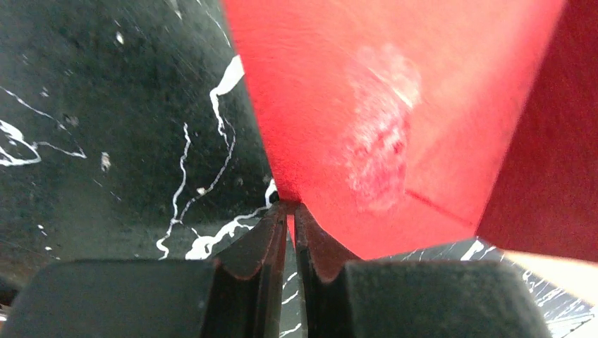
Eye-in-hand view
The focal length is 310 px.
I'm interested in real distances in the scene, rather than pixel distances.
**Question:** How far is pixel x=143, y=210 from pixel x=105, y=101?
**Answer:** 0.048 m

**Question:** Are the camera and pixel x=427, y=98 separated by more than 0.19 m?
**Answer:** no

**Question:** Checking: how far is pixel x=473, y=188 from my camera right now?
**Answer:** 0.178 m

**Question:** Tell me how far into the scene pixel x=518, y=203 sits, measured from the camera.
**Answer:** 0.167 m

